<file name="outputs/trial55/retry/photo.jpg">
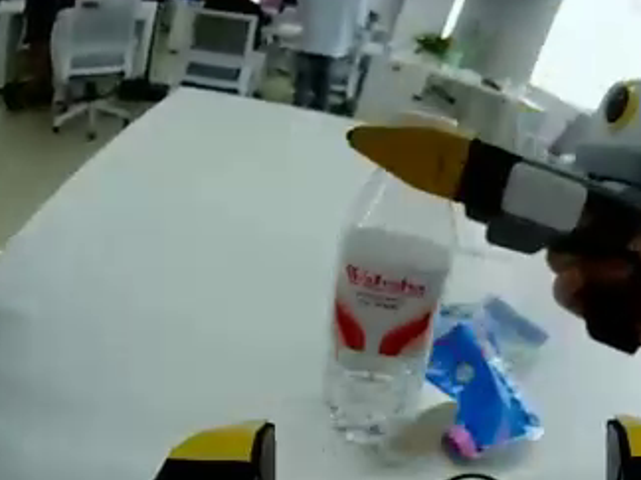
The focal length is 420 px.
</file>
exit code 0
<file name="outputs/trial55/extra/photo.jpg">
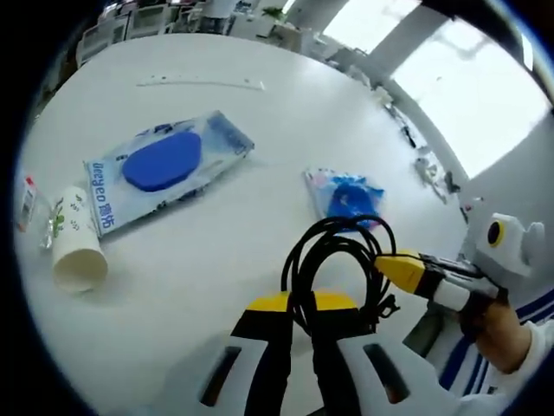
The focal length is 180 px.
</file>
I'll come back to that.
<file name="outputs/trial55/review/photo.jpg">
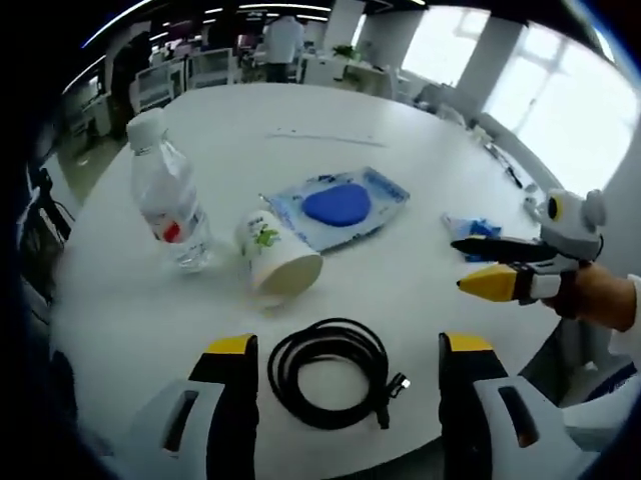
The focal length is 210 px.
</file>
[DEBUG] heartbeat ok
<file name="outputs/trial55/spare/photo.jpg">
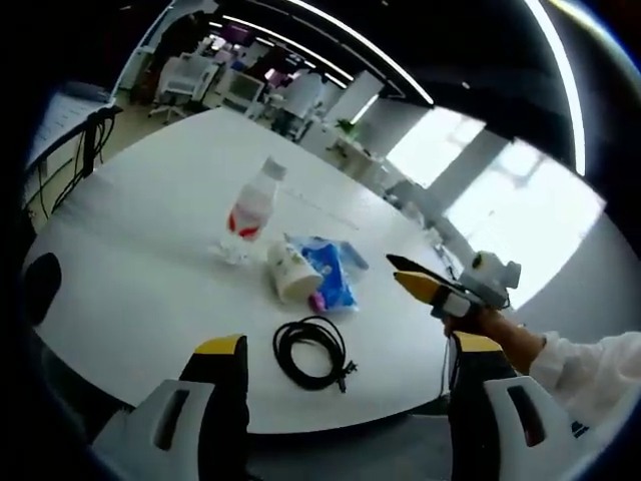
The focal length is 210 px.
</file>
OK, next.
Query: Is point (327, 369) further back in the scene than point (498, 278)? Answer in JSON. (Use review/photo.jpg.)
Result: {"result": true}
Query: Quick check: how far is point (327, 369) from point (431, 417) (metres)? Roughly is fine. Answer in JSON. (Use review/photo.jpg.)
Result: {"result_m": 0.14}
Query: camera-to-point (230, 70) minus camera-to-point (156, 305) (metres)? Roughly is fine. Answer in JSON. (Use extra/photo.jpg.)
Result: {"result_m": 0.22}
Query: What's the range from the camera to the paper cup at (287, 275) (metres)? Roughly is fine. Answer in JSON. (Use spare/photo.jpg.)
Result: {"result_m": 0.30}
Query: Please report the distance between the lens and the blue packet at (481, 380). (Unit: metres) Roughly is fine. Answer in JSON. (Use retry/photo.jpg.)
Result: {"result_m": 0.36}
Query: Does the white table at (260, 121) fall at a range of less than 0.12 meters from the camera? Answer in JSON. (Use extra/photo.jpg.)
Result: {"result": false}
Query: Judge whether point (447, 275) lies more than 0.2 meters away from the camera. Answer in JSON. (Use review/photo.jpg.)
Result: {"result": true}
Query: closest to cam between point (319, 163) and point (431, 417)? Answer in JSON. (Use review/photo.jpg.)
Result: {"result": "point (431, 417)"}
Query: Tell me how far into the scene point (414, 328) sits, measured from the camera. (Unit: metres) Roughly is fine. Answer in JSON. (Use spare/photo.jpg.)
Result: {"result_m": 0.52}
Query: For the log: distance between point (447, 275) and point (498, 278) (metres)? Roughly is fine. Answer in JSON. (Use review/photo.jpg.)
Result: {"result_m": 0.17}
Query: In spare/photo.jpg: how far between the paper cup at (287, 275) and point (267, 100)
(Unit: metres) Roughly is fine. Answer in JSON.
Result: {"result_m": 3.31}
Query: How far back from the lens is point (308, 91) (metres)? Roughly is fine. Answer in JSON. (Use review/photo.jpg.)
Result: {"result_m": 0.68}
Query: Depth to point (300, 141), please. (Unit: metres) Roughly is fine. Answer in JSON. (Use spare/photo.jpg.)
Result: {"result_m": 2.84}
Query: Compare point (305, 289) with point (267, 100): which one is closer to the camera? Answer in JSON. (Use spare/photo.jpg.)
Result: {"result": "point (305, 289)"}
